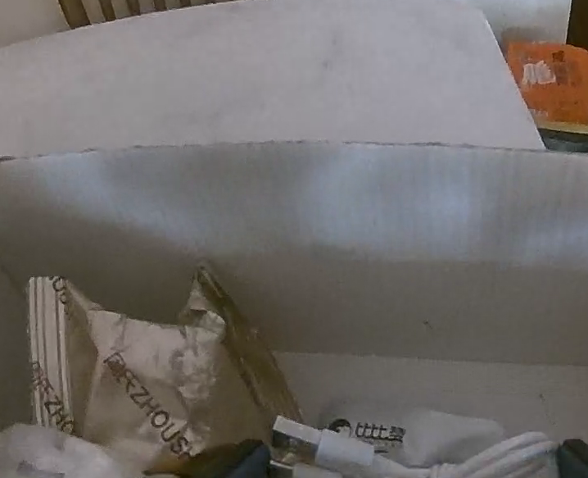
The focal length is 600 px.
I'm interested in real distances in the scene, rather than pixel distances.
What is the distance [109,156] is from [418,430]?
5.56 inches

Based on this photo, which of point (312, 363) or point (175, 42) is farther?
point (175, 42)

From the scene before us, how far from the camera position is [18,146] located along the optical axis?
40.8cm

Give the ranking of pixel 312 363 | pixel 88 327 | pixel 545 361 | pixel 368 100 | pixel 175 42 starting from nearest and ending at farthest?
pixel 88 327, pixel 545 361, pixel 312 363, pixel 368 100, pixel 175 42

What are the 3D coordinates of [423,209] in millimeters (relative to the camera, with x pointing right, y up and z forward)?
(38, 9, 180)

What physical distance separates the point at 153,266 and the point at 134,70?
26.2 cm

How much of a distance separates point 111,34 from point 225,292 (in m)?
0.352

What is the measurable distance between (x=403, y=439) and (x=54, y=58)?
0.437 metres

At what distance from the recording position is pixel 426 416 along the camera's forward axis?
212 millimetres

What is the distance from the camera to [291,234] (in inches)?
7.91

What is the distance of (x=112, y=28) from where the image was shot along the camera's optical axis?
49.4 centimetres

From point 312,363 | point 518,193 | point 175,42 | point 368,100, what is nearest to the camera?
point 518,193

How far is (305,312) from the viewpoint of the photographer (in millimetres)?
231

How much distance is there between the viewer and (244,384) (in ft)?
0.659

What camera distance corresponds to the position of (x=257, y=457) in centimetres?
11.9

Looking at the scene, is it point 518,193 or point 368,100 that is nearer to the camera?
point 518,193

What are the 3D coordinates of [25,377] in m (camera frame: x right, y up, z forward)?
(-0.125, -0.058, 0.256)

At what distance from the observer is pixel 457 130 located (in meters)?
0.334

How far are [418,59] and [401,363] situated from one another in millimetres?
227

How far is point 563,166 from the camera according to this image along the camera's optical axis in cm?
15.5

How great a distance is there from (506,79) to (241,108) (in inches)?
6.56

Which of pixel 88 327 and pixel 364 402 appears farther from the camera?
pixel 364 402

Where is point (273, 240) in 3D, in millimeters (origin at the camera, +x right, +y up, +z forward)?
(-7, 0, 204)
